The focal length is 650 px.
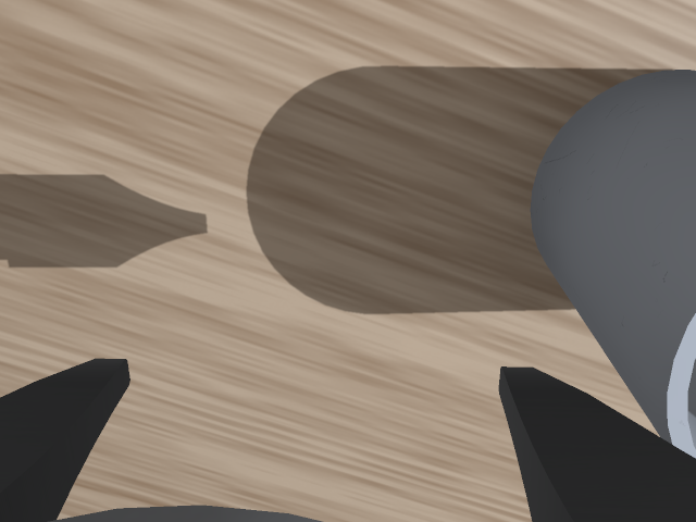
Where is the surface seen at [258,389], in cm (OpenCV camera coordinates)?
(-2.7, 3.9, 19.8)

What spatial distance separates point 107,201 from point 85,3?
0.163 ft

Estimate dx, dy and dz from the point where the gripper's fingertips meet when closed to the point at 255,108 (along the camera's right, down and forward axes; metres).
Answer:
(-0.018, -0.057, 0.057)

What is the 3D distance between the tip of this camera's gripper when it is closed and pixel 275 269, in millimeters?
78

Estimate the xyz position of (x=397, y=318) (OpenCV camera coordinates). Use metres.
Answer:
(0.014, 0.016, 0.187)

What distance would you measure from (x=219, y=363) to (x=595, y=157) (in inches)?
4.70

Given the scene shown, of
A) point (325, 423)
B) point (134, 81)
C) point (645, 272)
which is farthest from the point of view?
point (325, 423)

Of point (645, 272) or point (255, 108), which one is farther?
point (255, 108)

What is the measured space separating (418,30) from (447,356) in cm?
9.2

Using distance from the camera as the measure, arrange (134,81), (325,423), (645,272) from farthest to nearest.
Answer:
(325,423), (134,81), (645,272)

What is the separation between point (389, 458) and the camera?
8.15 inches

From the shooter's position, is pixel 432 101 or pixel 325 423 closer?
pixel 432 101

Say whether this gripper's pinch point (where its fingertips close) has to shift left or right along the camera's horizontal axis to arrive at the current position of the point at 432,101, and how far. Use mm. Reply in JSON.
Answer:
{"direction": "right", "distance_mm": 27}

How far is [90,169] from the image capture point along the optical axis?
171 mm

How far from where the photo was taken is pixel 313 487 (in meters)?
0.212

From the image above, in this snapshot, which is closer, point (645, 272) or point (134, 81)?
point (645, 272)

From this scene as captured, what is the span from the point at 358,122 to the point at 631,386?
9.0cm

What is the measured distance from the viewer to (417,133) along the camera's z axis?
0.166 m

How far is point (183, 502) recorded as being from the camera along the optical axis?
0.216m

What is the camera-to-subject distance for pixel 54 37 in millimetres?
158

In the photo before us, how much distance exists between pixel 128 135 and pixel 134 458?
105 millimetres

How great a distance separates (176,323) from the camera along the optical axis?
18.9cm

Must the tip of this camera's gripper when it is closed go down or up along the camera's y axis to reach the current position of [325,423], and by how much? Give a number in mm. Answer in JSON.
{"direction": "down", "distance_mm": 32}

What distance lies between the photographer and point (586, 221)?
132mm

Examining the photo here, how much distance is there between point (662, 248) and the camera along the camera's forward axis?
10.3 cm

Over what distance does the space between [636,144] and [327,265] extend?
0.085 m

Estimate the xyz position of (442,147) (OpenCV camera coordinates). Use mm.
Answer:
(24, -29, 167)
